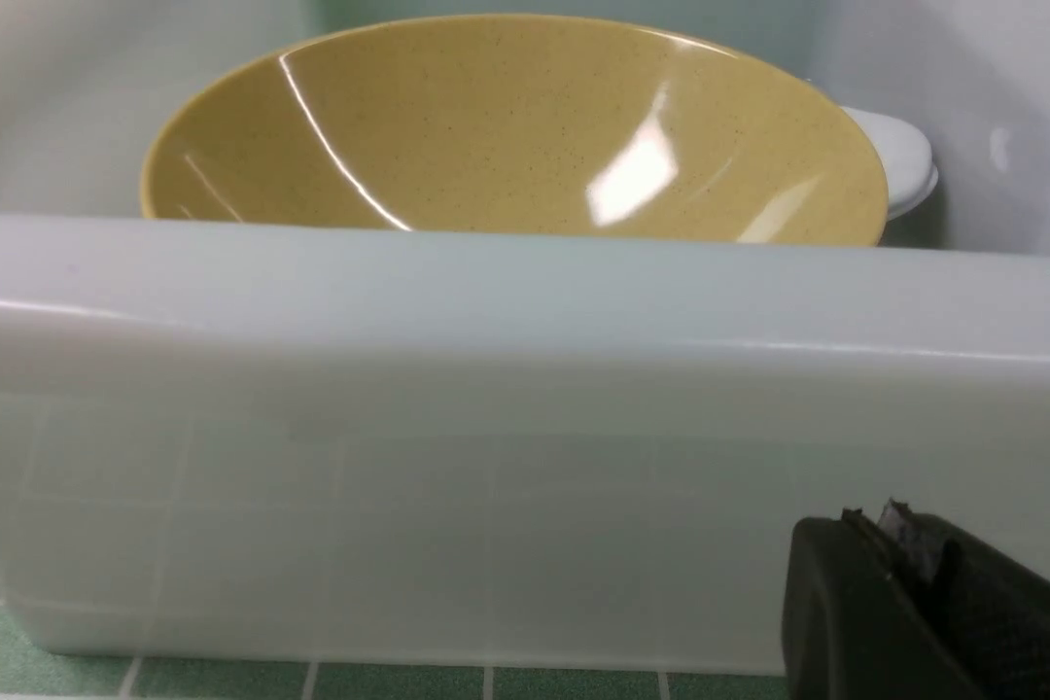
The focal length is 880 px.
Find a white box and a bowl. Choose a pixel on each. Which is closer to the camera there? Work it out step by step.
White box: pixel (531, 407), depth ≈ 13.4 cm
Bowl: pixel (511, 136), depth ≈ 35.3 cm
Depths: 13.4 < 35.3
Closer: white box
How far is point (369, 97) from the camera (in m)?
0.338
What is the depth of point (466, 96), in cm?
35.1
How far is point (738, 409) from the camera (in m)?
0.132
